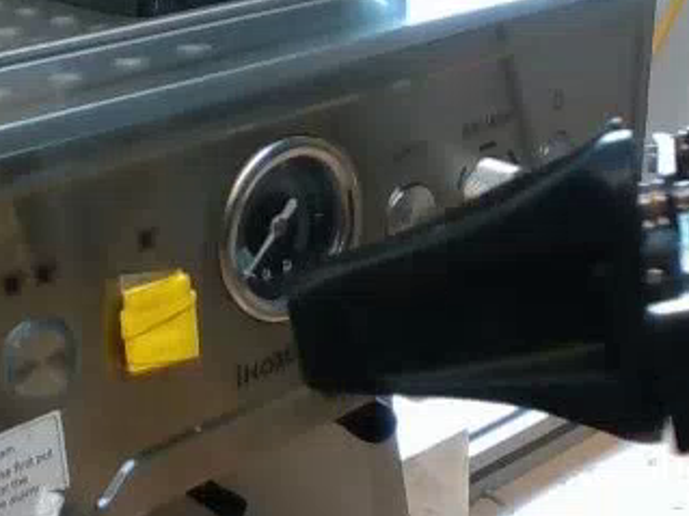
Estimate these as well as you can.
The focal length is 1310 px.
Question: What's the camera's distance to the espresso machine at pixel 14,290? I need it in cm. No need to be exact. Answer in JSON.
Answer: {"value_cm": 26}

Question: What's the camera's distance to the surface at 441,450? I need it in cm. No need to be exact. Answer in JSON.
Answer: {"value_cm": 63}

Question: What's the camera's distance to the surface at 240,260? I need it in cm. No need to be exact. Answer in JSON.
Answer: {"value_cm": 31}

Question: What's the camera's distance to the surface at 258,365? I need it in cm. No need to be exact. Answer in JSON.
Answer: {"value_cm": 32}

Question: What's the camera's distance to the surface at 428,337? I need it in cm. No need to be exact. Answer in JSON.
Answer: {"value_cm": 24}

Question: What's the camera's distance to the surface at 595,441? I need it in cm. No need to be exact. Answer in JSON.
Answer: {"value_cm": 78}

